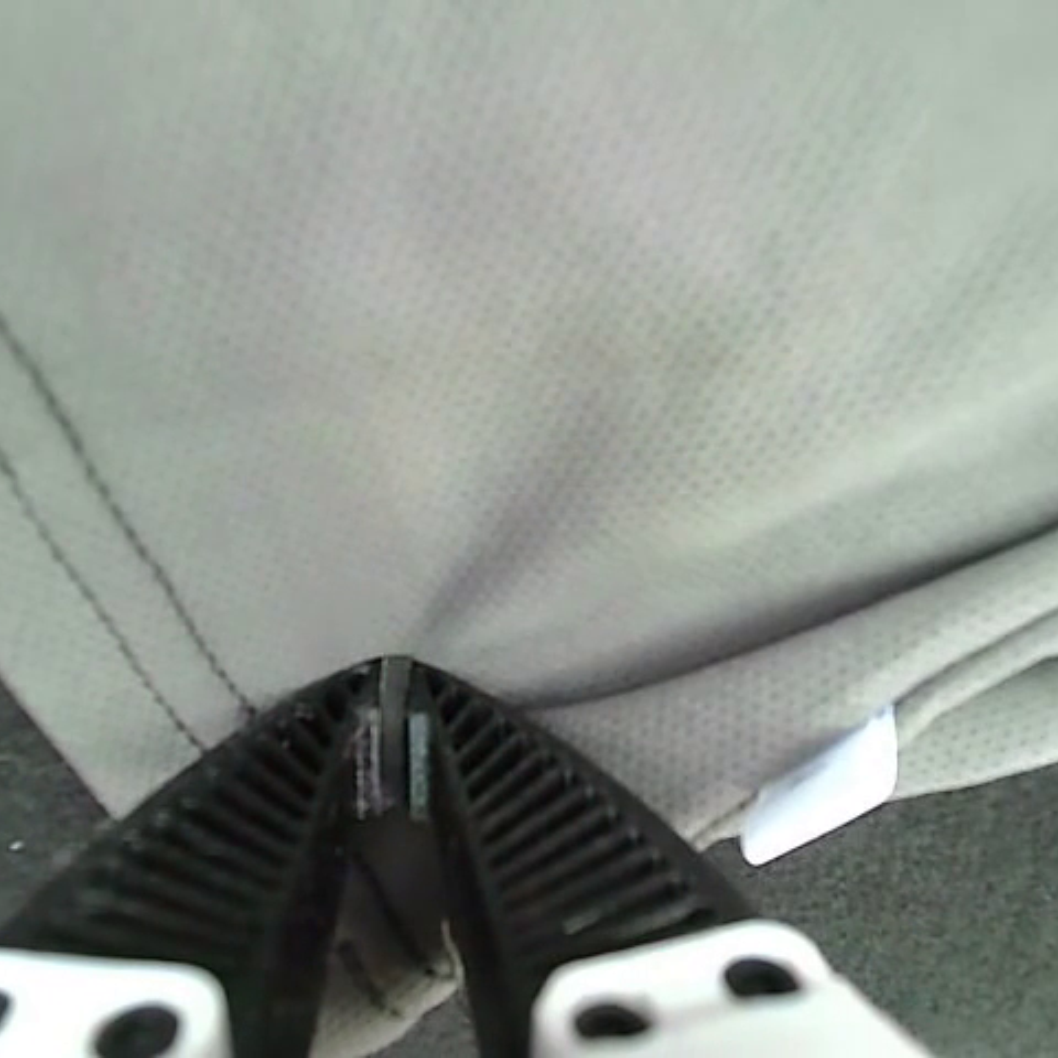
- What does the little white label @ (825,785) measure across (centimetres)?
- 1.2 cm
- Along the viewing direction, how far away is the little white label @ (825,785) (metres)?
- 0.164 m
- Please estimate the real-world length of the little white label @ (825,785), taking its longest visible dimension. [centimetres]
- 3.1 cm
